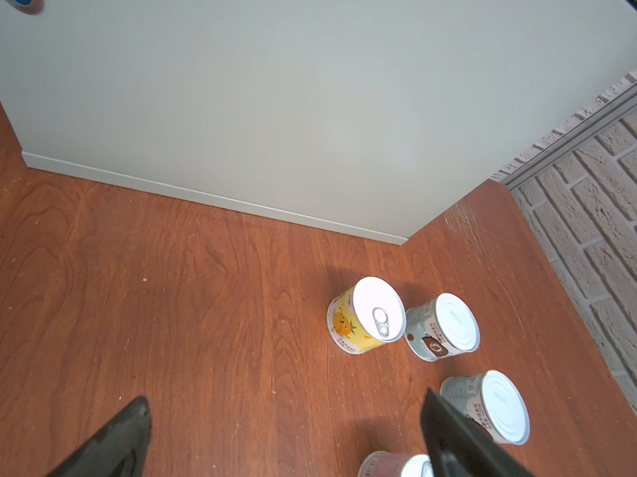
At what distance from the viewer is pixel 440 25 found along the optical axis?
233 millimetres

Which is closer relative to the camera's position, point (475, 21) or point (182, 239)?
point (475, 21)

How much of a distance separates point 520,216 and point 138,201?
928 mm

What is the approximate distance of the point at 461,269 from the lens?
57.4 cm

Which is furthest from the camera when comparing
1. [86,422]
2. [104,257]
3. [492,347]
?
[492,347]

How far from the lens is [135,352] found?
0.797 ft

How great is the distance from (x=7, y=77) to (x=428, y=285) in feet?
1.861

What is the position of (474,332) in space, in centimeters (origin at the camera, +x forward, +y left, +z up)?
(39.8, -21.0, -12.1)

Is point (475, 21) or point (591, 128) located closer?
point (475, 21)

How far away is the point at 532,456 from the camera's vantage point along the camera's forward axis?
42.4 centimetres

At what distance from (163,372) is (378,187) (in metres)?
0.321

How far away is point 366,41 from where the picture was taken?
23.3 cm

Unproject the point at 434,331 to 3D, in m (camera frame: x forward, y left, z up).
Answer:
(0.377, -0.150, -0.116)

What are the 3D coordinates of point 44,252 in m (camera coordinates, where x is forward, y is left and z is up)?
(0.243, 0.271, -0.013)

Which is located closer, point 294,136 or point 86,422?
point 86,422

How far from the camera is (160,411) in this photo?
0.757 ft

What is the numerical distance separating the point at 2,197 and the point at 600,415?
952mm

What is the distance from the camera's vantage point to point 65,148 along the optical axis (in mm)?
264

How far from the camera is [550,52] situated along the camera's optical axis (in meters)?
0.267

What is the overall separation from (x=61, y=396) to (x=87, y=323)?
0.058m

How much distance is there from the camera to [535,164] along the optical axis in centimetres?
86.8

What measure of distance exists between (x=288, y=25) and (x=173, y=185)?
0.213 metres

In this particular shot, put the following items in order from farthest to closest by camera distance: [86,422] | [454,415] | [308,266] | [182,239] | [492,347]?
[492,347] > [308,266] > [182,239] > [86,422] > [454,415]
